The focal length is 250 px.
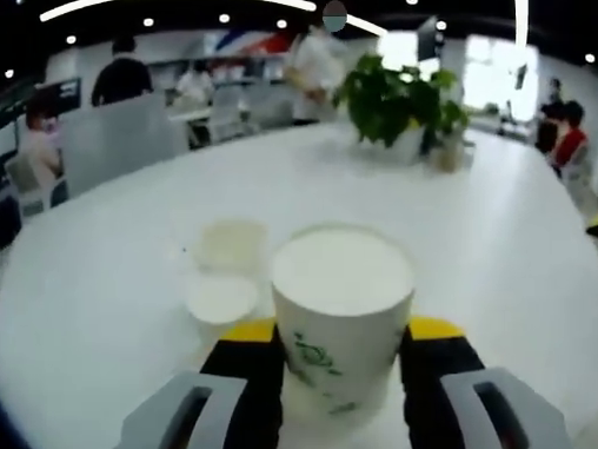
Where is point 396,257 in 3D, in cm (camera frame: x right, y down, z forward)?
(3.5, 1.2, 8.5)

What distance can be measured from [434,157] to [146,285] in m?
0.721

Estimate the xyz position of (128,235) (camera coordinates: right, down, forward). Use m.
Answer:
(-0.308, 0.023, 0.375)

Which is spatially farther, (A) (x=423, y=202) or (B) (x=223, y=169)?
(B) (x=223, y=169)

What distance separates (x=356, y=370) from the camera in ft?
0.249

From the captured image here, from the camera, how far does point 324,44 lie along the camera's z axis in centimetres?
119.3

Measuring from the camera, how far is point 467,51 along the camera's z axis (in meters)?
3.266

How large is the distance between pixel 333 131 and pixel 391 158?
467 mm

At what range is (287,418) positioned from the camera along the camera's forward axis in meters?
0.147

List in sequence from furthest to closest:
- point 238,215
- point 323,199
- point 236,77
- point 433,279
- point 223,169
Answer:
point 236,77 → point 223,169 → point 323,199 → point 238,215 → point 433,279

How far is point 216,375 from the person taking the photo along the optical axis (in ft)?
0.223

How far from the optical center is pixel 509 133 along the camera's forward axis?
1949mm

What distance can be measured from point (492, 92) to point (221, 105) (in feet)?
15.777

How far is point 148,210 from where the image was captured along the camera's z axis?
45.5cm

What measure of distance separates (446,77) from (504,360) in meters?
0.654

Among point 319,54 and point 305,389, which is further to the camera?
point 319,54

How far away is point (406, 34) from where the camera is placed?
153.17 inches

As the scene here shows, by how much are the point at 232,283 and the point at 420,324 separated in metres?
0.123

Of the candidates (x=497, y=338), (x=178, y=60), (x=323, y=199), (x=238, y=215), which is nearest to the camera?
(x=497, y=338)

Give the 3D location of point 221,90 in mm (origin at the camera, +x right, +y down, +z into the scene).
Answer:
(-864, -1392, 2305)

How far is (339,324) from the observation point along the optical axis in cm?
6.8

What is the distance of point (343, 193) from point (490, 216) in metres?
0.297
